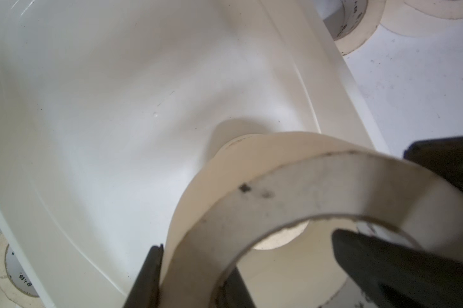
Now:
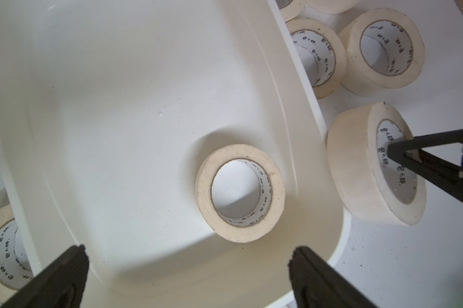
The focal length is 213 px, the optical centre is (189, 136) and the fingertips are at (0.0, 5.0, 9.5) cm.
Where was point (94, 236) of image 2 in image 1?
[114, 252]
